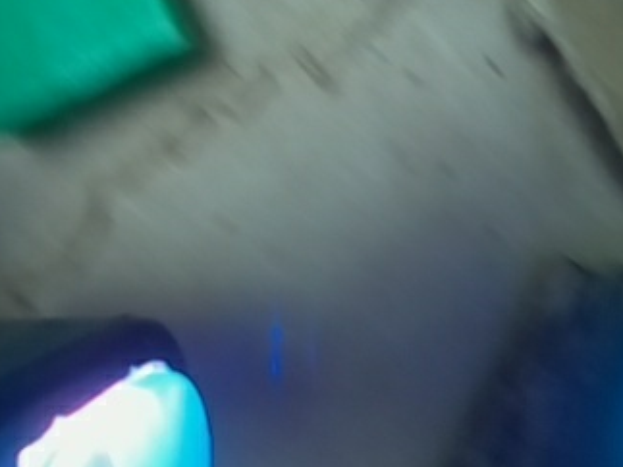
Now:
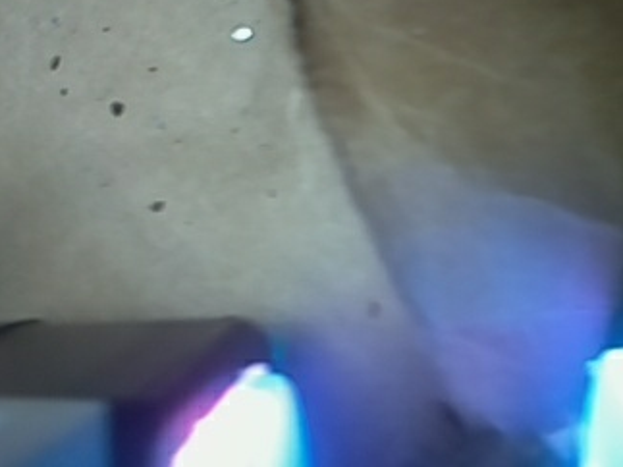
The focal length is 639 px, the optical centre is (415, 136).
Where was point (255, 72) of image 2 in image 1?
[535, 136]
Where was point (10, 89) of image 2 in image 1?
[373, 179]
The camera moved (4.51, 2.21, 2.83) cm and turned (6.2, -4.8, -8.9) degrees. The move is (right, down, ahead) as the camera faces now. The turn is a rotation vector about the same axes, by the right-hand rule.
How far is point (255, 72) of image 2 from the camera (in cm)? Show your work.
In image 1: (535, 136)
Lens distortion: small
Without the rotation = (535, 136) rotated by (-6.2, 4.8, 8.9) degrees = (585, 229)
Disparity in x = 585 - 255 = 330 px
Pixels from centre = 585 - 415 = 170 px
Depth = (focal length * move right - pixels from centre * move ahead) / disparity = (639 * 4.51 - 170 * 2.83) / 330 = (2881.89 - 481.1) / 330 = 2400.79 / 330 = 7.3 cm
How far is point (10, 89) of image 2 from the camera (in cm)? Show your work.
In image 1: (373, 179)
Lens distortion: too large to triangulate
Depth by eye ≈ 6.9 cm
